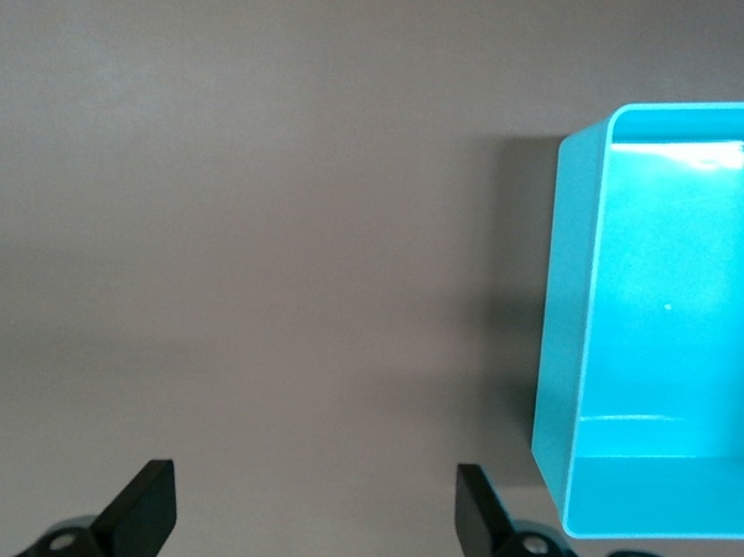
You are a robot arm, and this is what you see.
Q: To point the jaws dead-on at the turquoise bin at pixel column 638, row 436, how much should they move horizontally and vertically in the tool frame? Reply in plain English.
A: Move 293mm to the right and 108mm down.
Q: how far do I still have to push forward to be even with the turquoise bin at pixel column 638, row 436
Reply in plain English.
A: Something like 286mm.
